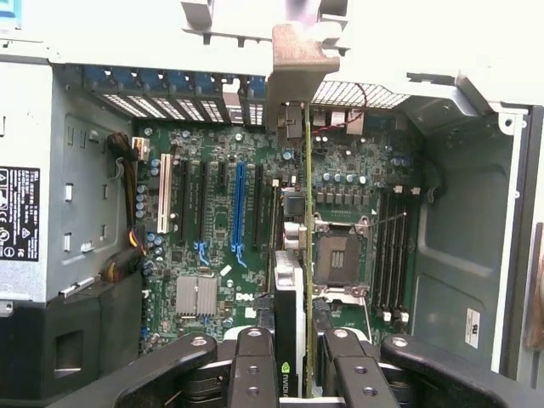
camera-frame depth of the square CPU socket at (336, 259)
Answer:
about 382mm
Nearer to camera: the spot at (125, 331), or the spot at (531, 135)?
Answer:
the spot at (531, 135)
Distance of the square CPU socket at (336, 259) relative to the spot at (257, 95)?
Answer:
about 207mm
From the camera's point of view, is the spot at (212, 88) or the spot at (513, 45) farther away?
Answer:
the spot at (513, 45)
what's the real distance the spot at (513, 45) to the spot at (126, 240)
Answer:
about 510mm
